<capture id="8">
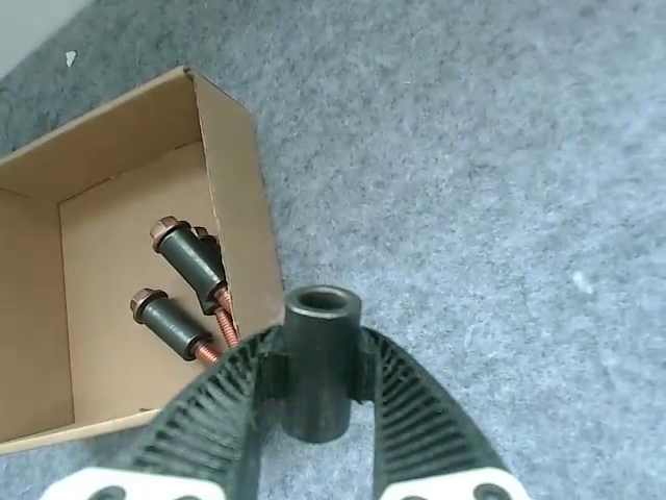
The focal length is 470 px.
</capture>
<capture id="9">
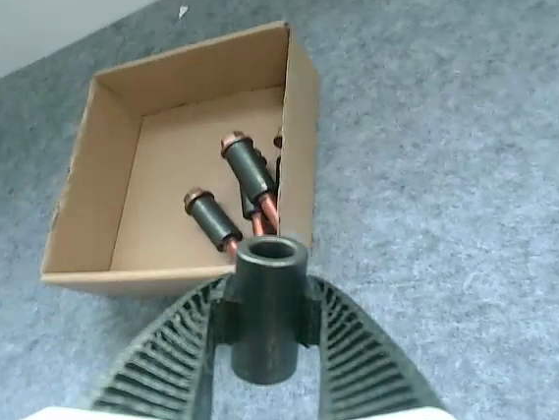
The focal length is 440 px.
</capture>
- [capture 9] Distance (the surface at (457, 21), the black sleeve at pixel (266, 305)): 233mm.
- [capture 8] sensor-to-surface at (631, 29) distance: 191mm.
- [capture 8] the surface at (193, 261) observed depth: 219mm.
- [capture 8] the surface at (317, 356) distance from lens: 109mm.
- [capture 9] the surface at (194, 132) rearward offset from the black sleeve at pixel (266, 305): 213mm.
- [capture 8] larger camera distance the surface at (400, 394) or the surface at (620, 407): The surface at (620, 407).
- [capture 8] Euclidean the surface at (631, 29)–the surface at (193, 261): 212mm.
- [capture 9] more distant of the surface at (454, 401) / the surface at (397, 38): The surface at (397, 38).
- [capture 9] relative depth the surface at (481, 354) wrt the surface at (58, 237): -82mm.
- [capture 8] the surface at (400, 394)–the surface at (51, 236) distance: 278mm.
